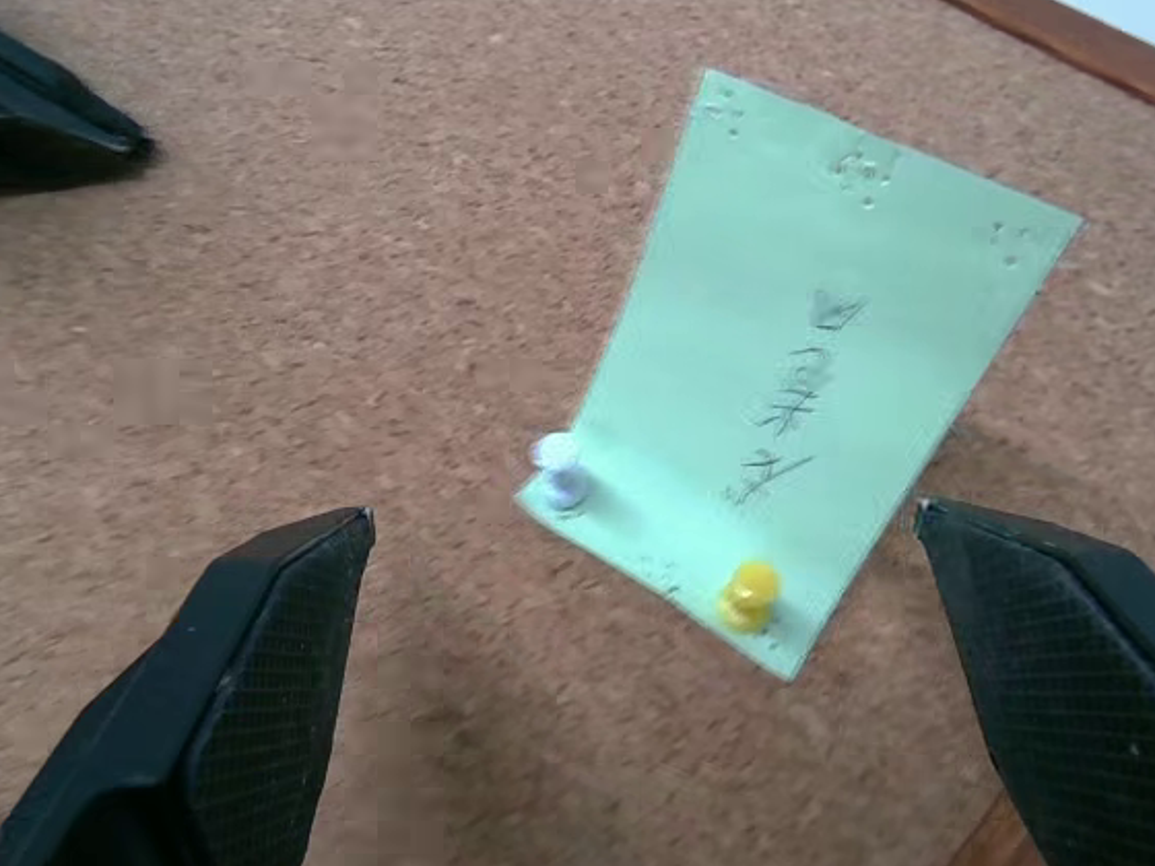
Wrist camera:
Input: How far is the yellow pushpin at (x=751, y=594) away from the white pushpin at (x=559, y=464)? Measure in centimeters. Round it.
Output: approximately 3 centimeters
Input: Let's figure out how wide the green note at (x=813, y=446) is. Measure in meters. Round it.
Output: approximately 0.05 meters
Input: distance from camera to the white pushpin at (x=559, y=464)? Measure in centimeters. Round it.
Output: approximately 12 centimeters
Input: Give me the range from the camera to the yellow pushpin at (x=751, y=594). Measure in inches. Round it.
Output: approximately 4 inches
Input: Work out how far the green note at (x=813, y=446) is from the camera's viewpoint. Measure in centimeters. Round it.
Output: approximately 12 centimeters
